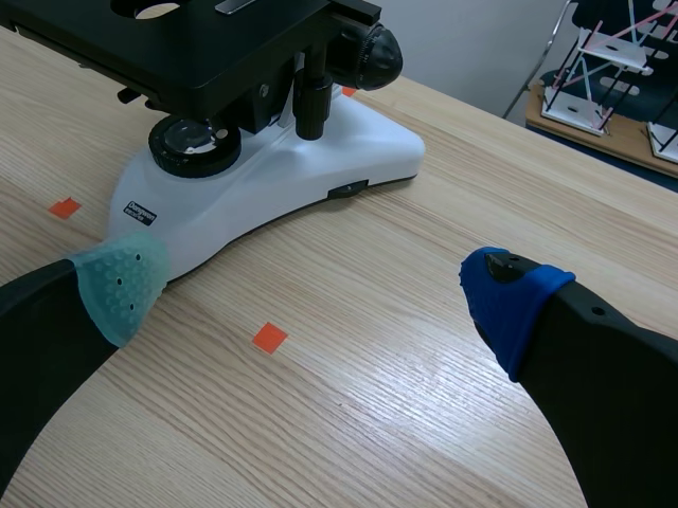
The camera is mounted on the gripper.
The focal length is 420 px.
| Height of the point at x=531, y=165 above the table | 0.0cm. |
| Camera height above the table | 29.5cm. |
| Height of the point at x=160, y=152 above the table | 8.5cm. |
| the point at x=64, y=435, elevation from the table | 0.0cm. |
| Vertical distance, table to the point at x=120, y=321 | 19.6cm. |
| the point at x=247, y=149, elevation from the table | 7.4cm. |
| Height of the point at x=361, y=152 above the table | 5.0cm. |
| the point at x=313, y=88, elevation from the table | 12.2cm. |
